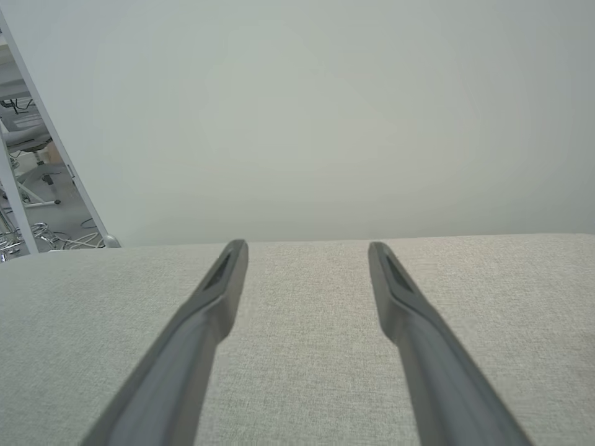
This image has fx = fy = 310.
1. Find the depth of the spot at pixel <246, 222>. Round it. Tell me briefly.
The spot at pixel <246, 222> lies at roughly 73 cm from the camera.
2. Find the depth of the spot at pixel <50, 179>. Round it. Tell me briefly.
The spot at pixel <50, 179> lies at roughly 251 cm from the camera.
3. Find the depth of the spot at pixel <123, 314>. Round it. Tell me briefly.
The spot at pixel <123, 314> lies at roughly 35 cm from the camera.
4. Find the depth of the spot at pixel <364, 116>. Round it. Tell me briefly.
The spot at pixel <364, 116> lies at roughly 54 cm from the camera.
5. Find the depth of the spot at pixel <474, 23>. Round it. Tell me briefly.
The spot at pixel <474, 23> lies at roughly 44 cm from the camera.
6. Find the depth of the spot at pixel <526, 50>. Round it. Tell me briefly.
The spot at pixel <526, 50> lies at roughly 43 cm from the camera.
